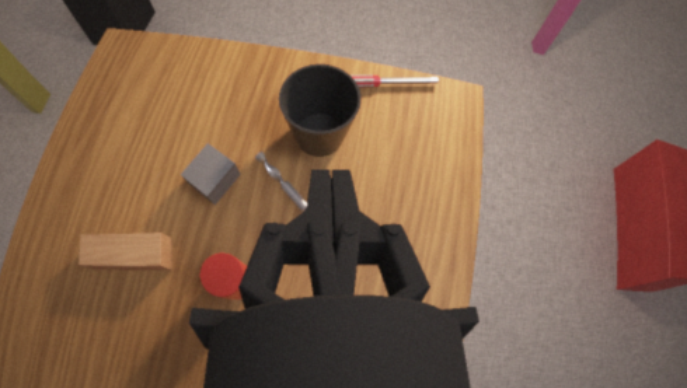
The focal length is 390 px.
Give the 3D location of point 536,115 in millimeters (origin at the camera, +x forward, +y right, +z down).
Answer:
(1516, 837, -314)

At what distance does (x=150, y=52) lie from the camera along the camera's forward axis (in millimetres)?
481

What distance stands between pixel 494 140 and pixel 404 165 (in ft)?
3.796

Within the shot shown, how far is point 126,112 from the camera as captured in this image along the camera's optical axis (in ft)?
1.475

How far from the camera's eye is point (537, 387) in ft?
3.873

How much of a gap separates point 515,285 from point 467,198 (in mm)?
1029

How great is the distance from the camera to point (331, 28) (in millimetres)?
1588

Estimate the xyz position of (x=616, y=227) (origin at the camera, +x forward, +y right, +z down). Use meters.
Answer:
(1.380, 1.160, 0.175)

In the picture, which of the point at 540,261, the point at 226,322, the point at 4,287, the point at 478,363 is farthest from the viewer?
the point at 540,261

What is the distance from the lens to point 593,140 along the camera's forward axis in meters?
1.500

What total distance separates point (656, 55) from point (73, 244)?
2749 millimetres

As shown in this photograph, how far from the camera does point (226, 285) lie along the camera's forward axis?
333 millimetres

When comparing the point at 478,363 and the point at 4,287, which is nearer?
the point at 4,287

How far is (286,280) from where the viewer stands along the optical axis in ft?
1.318

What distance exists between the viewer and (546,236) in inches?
53.35

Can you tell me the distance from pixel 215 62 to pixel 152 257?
0.272 m

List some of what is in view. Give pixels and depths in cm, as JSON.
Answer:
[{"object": "block", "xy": [211, 174], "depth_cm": 39.6}, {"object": "cylinder", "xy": [222, 275], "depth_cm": 33.6}, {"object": "screwdriver", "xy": [376, 80], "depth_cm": 46.7}, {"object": "cup", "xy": [320, 107], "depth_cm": 44.8}]

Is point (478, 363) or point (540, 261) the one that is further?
point (540, 261)
